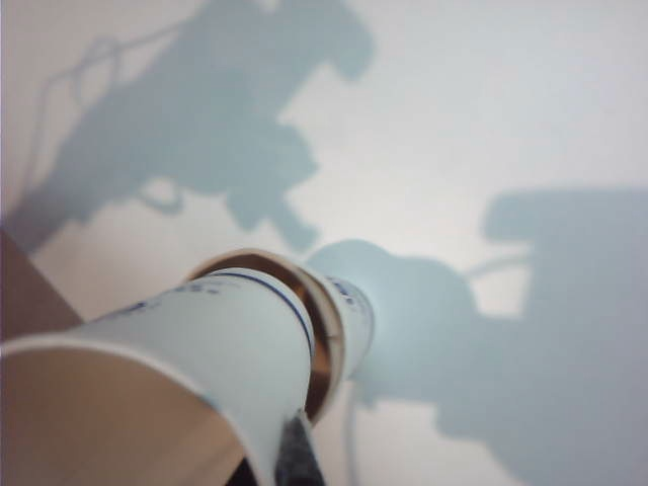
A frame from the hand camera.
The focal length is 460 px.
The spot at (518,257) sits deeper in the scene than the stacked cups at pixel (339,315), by 0.062 m.
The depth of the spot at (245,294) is 0.126 m.
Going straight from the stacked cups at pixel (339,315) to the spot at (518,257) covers 0.114 m.
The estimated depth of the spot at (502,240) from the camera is 0.241 m.
